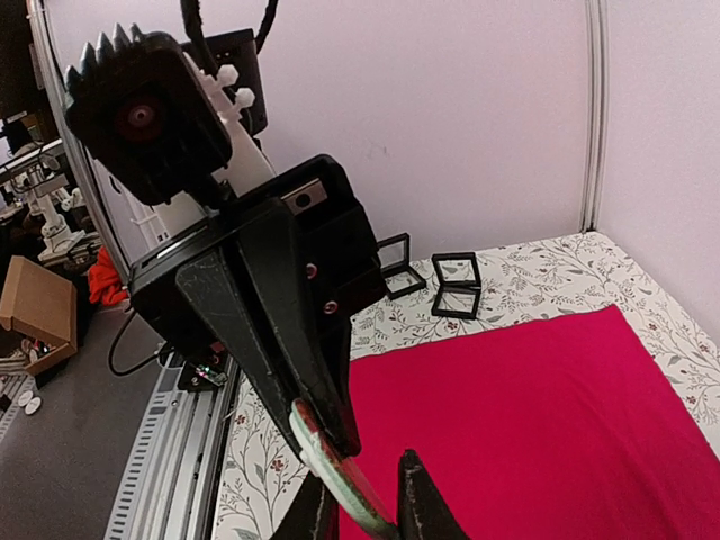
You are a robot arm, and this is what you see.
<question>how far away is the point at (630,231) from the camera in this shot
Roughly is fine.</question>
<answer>0.62 meters</answer>
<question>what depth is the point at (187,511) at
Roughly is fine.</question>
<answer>0.35 meters</answer>
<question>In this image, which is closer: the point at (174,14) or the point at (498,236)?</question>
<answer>the point at (174,14)</answer>
